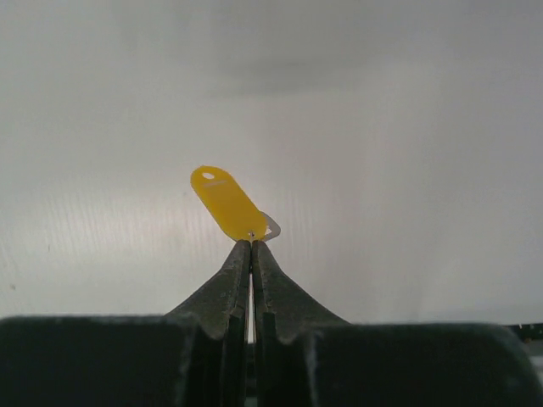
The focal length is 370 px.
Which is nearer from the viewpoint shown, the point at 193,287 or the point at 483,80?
the point at 483,80

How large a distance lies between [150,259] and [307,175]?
5.23 inches

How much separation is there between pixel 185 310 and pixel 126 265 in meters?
0.215

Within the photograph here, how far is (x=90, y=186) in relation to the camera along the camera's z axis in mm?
244

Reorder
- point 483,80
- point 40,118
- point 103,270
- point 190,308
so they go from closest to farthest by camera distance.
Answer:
point 190,308
point 40,118
point 483,80
point 103,270

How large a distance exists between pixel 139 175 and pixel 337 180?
0.452 feet

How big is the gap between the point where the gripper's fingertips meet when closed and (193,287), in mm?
154

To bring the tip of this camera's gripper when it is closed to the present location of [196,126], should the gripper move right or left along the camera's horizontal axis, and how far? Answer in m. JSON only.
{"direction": "left", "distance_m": 0.040}

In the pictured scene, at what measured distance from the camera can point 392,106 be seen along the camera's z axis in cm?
24.6

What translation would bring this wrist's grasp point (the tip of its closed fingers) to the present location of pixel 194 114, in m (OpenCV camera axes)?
(-0.041, -0.075, 0.084)

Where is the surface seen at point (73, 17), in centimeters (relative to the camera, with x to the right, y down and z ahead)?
(-11.5, -10.8, 20.4)

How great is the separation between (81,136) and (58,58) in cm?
4.7

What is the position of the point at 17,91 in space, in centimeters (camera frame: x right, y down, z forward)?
(-15.7, -6.9, 21.6)

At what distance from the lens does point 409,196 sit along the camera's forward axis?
0.274m

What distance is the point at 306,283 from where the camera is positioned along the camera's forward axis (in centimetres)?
29.4

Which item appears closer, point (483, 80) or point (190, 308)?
point (190, 308)

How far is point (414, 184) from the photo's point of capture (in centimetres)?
27.1

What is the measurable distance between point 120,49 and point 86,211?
0.367ft

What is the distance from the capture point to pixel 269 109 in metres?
0.238

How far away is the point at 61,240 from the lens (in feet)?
0.844

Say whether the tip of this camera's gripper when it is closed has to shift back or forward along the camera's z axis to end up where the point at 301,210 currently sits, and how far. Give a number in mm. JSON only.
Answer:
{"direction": "forward", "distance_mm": 120}

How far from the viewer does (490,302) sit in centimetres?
32.4

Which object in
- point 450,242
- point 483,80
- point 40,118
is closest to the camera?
point 40,118

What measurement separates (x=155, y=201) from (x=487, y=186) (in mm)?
244

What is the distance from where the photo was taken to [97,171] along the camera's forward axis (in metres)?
0.241

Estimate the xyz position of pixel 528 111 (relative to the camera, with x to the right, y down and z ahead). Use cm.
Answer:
(17.7, -6.4, 25.8)

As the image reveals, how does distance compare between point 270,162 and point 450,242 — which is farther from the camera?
point 450,242
